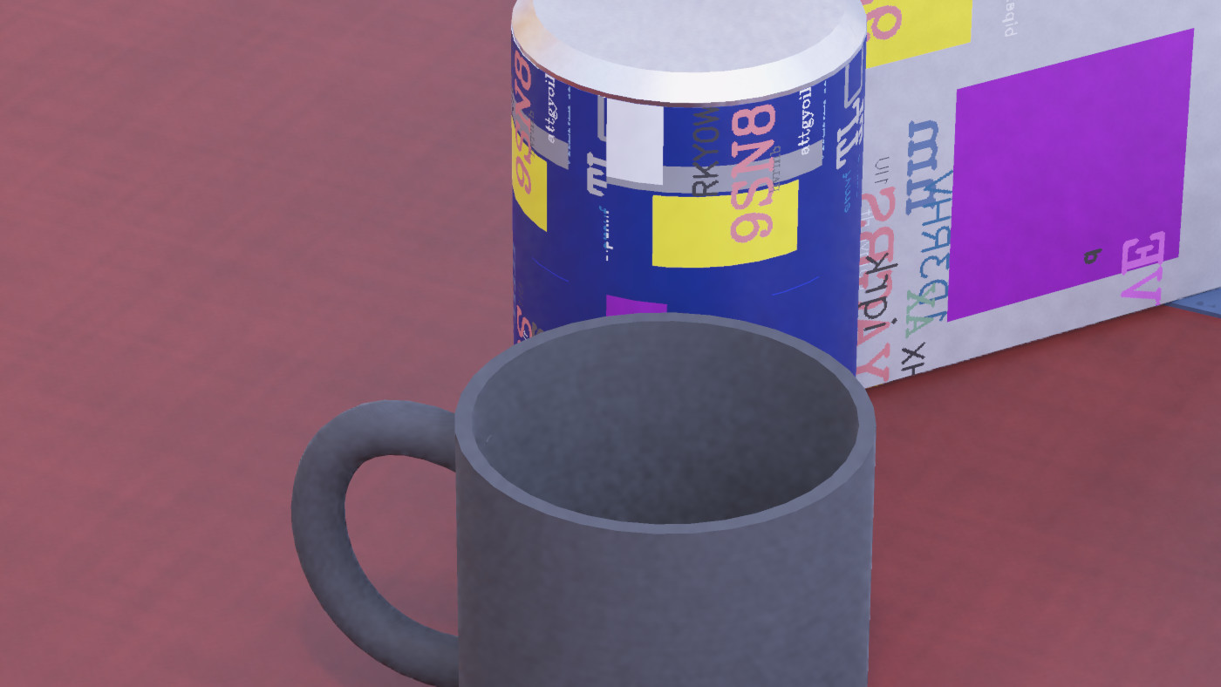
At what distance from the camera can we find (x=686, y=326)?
0.926m

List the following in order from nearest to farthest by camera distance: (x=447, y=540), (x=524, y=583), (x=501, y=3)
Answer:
1. (x=524, y=583)
2. (x=447, y=540)
3. (x=501, y=3)

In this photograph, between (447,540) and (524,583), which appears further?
(447,540)

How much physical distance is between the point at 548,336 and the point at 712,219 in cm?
3.9

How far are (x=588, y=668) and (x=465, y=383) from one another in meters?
0.192

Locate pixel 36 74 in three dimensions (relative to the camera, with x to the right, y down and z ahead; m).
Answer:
(-0.133, -0.062, 1.184)

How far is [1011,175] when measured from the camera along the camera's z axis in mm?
1054

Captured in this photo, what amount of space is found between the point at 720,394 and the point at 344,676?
99 mm

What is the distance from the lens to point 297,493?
93.3 cm

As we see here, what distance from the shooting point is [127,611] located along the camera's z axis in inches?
39.10

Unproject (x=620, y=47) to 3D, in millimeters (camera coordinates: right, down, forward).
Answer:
(2, -54, 933)

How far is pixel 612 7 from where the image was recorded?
0.947m

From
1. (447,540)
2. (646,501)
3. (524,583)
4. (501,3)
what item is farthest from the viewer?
(501,3)

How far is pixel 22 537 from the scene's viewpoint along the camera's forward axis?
1.016m

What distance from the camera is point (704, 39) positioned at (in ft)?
3.069

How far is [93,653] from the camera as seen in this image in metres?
0.981

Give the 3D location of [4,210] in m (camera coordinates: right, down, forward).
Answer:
(-0.133, -0.029, 1.129)

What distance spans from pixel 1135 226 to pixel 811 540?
222 millimetres

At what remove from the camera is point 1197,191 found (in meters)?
1.082

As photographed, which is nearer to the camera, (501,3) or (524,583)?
(524,583)

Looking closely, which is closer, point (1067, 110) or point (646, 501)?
point (646, 501)

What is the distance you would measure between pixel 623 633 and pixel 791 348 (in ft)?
0.233

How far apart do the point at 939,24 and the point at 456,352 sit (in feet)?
0.422
